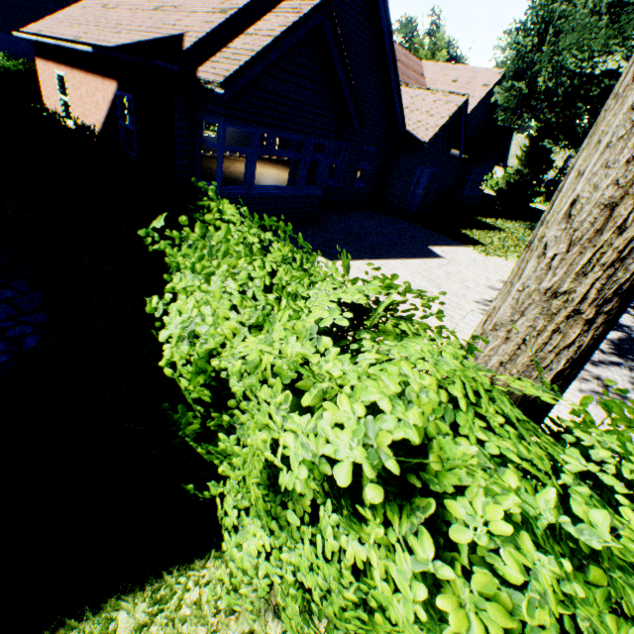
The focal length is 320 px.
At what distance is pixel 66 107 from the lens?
11.9m

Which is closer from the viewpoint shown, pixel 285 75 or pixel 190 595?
pixel 190 595

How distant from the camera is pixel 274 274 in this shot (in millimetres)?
2859

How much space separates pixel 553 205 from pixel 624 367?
7.78 m

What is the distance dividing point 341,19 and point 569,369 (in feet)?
39.5

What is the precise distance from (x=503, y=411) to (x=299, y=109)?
942cm

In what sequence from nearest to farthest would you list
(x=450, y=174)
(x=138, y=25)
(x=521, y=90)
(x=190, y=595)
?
(x=190, y=595) < (x=138, y=25) < (x=521, y=90) < (x=450, y=174)

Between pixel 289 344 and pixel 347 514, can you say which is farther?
pixel 347 514

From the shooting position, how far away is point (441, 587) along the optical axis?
42.8 inches

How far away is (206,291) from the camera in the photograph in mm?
1658

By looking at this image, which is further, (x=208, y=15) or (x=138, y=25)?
(x=138, y=25)

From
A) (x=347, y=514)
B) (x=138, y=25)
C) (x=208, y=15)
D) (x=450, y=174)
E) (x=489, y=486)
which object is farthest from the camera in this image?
(x=450, y=174)

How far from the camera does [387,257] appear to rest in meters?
9.80

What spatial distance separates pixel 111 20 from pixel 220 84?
644cm

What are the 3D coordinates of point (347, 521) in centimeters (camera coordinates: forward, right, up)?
(143, 14, -92)

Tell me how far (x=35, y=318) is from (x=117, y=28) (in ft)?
29.9

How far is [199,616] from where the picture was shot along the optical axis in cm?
218

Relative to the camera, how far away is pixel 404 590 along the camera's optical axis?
3.31 feet

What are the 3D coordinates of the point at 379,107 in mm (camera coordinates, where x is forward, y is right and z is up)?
(12711, 2522, 8401)

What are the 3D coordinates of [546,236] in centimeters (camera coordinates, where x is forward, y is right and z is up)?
(159, 115, 40)

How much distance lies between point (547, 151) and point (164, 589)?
3124cm

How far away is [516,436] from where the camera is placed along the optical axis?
4.36 ft

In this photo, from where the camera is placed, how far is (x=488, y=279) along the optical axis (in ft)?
33.0
